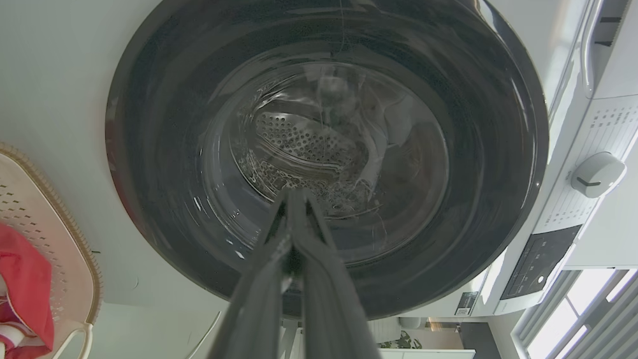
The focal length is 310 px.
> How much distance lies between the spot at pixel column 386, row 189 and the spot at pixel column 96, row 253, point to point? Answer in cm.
Close to 45.9 cm.
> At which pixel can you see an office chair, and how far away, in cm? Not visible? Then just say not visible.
not visible
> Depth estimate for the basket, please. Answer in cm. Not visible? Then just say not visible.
Around 37.9 cm.
